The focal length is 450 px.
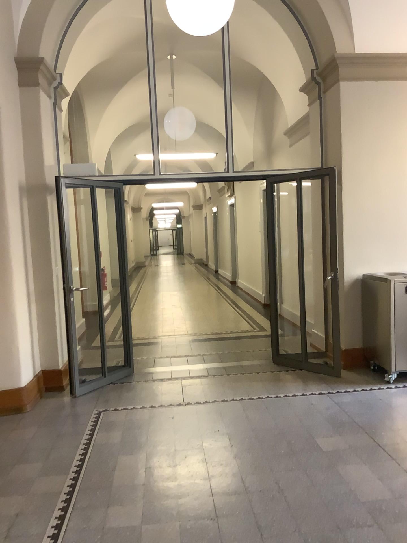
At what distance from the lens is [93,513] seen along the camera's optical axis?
2482 millimetres

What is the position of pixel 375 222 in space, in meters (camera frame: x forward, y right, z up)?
(4.80, 1.83, 0.45)

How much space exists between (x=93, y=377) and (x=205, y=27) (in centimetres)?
340

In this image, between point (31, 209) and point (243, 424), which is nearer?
point (243, 424)

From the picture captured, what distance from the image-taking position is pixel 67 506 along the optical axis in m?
2.56

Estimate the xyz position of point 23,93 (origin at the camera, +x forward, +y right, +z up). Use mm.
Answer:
(4188, -1661, 1595)

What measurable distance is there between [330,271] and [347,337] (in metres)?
0.79

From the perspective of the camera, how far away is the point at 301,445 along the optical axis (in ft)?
10.3

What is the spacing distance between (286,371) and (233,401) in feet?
3.09

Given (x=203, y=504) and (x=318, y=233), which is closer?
(x=203, y=504)

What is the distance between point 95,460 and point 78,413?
890mm

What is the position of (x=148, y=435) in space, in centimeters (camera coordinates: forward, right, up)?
(342, -41, -128)

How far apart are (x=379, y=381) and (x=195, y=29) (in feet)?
11.6

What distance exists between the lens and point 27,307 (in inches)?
164

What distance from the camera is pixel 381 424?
11.2 feet

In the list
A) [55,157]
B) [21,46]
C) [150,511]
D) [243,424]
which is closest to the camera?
[150,511]

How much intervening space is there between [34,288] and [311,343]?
2891 mm

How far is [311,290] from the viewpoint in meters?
4.74

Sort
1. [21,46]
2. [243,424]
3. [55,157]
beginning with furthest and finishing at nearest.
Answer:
[55,157], [21,46], [243,424]

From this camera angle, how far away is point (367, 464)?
2852 millimetres

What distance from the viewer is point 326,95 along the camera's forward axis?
4.84 m

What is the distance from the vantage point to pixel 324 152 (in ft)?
16.0

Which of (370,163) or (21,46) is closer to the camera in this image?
(21,46)
